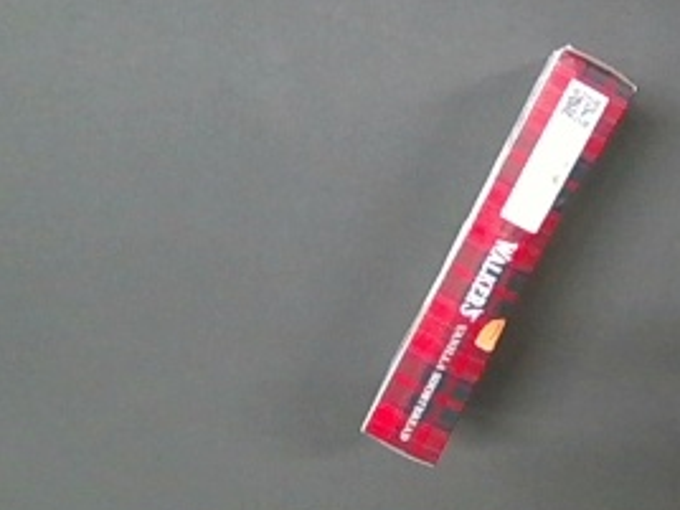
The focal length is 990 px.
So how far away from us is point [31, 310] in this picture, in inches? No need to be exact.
about 24 in

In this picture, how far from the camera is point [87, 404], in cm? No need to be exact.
about 60 cm

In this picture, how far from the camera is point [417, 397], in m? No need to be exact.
about 0.50 m

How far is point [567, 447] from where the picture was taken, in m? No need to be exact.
about 0.56 m

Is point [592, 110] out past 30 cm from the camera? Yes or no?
yes

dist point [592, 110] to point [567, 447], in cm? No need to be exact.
about 21 cm

